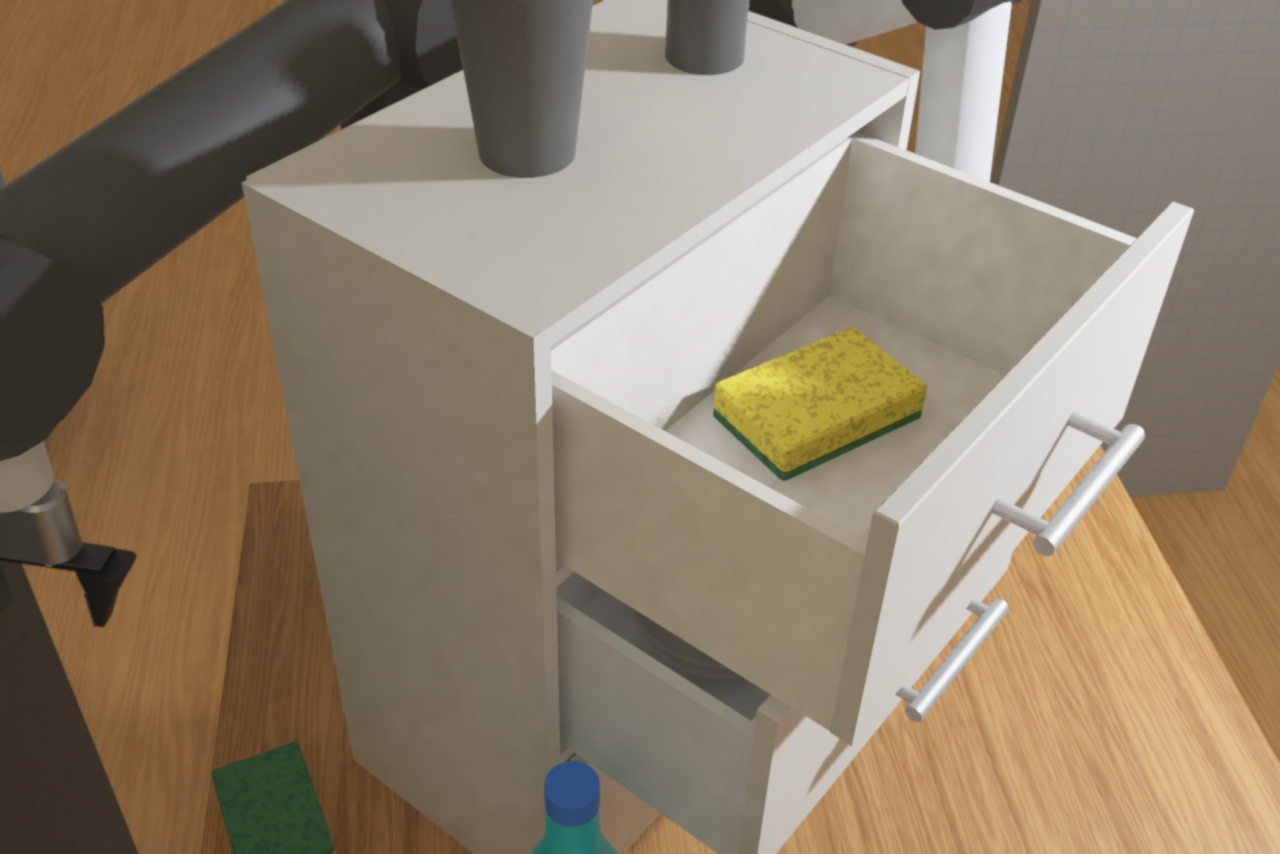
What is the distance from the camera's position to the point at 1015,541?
2.345 feet

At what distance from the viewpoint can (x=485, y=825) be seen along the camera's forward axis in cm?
90.7

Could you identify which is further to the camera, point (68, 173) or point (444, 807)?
point (444, 807)

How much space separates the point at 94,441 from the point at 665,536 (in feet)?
7.223

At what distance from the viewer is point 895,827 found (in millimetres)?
971

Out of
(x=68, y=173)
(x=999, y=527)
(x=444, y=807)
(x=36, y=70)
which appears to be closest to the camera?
(x=999, y=527)

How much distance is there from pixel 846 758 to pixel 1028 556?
0.447 m

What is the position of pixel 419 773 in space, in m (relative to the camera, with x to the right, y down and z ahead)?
(-0.152, 0.239, 0.934)

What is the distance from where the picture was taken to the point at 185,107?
764 mm

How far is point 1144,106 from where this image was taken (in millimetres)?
1968

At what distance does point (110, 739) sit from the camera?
81.36 inches

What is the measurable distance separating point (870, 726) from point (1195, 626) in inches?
17.71

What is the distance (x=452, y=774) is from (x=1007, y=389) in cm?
48.6

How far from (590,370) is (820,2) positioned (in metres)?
0.508

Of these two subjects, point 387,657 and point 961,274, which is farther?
point 387,657

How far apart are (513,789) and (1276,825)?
560 millimetres

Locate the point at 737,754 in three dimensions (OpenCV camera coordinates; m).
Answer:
(0.050, 0.168, 0.694)

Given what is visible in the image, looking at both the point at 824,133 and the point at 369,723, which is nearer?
the point at 824,133

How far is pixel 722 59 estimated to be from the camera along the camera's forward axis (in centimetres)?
77.6

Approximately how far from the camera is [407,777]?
95.2cm

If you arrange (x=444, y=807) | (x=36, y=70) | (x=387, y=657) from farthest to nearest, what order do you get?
(x=36, y=70) → (x=444, y=807) → (x=387, y=657)

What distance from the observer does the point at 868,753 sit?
101.9 cm

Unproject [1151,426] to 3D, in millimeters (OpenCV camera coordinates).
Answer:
(910, -1, 2408)
